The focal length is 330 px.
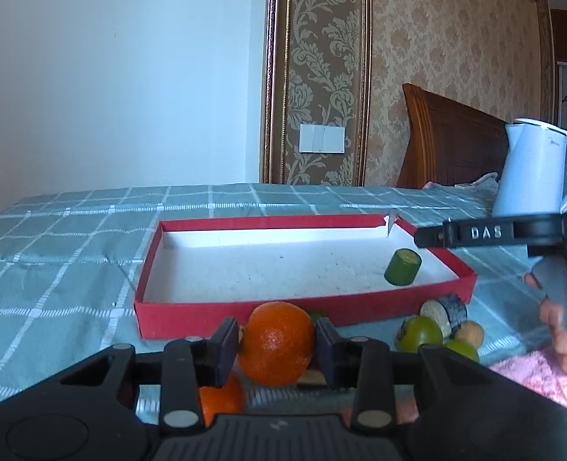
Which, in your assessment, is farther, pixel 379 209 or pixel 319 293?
pixel 379 209

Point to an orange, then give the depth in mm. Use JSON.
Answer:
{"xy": [276, 343], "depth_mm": 136}

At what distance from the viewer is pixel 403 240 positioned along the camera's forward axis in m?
0.43

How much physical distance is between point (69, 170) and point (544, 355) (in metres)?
1.03

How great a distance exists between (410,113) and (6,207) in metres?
1.47

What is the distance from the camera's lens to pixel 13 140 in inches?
25.80

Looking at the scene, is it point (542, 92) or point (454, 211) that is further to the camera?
point (542, 92)

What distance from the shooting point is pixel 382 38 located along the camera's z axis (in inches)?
42.56

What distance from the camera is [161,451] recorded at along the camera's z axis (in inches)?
1.85

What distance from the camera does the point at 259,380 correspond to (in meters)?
0.14

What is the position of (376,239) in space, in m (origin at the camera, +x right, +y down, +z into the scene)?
(0.130, 0.012, 0.450)

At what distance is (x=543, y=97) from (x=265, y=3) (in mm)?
2535

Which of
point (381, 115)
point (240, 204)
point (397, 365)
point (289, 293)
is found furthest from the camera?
point (381, 115)

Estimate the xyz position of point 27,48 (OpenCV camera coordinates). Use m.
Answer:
(-0.692, -0.508, 0.590)

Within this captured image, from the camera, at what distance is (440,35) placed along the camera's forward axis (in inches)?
48.27

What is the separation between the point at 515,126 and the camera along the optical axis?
485mm

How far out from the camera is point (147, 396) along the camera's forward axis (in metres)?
0.18

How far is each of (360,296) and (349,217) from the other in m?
0.21
